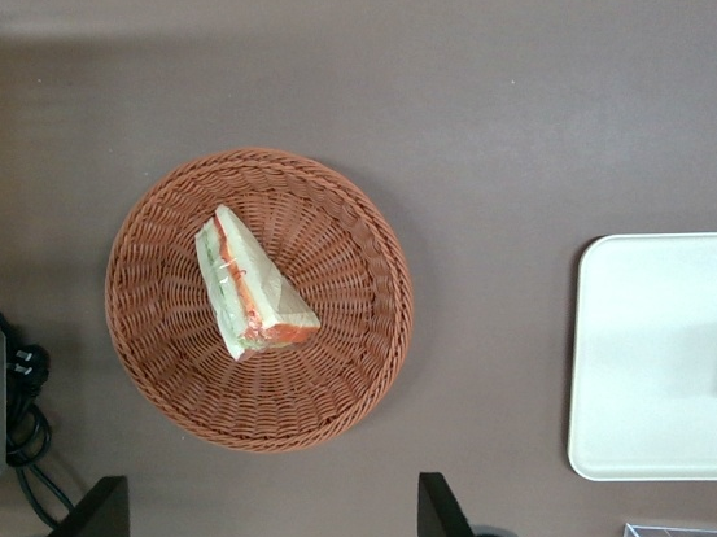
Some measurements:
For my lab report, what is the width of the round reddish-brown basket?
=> 29.0 centimeters
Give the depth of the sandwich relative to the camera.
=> 41.7 centimeters
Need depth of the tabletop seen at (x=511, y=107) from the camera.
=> 48.1 centimeters
